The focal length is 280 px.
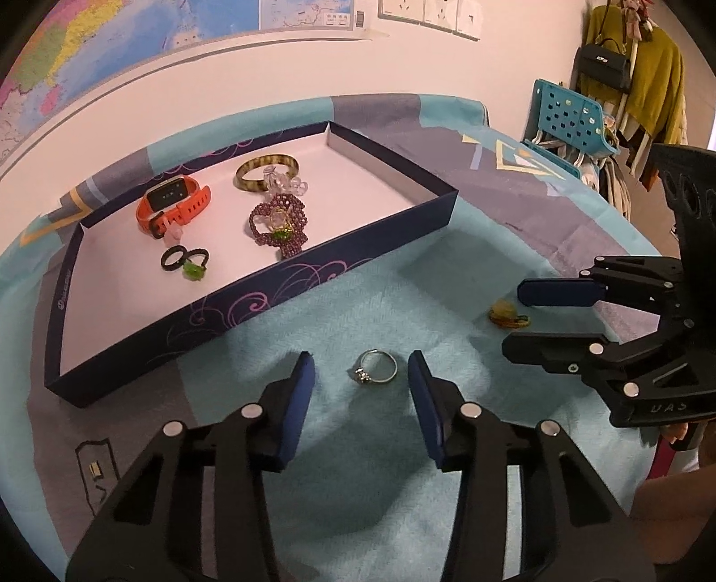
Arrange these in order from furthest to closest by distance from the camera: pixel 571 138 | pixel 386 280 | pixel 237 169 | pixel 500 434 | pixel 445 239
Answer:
1. pixel 571 138
2. pixel 237 169
3. pixel 445 239
4. pixel 386 280
5. pixel 500 434

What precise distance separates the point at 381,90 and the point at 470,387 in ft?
1.44

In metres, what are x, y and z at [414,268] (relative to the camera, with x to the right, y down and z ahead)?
(0.035, -0.013, 0.172)

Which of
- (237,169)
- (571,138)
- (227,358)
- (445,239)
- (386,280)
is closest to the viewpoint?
(227,358)

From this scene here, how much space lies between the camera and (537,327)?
0.14 meters

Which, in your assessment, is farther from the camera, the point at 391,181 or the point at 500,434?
the point at 391,181

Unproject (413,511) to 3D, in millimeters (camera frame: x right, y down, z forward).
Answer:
(22, 93, 85)

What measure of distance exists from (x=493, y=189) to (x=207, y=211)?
0.912 ft

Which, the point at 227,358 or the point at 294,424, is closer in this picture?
the point at 294,424

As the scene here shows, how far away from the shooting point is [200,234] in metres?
0.18

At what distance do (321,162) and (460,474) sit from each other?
0.28 metres

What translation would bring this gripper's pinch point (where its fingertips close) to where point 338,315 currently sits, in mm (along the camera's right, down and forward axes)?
(-11, -21, 17)

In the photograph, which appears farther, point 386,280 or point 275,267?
point 386,280

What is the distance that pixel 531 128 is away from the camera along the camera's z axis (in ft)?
2.08

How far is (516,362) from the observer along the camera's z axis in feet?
0.40

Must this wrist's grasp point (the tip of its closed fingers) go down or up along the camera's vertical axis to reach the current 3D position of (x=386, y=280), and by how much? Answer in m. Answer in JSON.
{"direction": "up", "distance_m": 0.040}

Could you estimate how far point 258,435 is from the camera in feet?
0.22

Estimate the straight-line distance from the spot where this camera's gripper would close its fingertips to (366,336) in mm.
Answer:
15

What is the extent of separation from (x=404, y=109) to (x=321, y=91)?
5.89 inches

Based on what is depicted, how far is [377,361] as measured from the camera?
5.19 inches

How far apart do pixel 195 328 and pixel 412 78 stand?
1.603ft

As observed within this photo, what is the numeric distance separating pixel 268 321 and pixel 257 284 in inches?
1.00

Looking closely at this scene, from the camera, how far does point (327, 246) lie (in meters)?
0.14

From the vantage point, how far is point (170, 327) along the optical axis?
107 millimetres

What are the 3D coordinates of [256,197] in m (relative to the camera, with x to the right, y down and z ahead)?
(-0.089, -0.079, 0.216)

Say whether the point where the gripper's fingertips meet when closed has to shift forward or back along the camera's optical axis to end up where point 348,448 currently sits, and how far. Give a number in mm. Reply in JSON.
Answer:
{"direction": "back", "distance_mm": 27}

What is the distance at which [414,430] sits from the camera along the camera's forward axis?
110mm
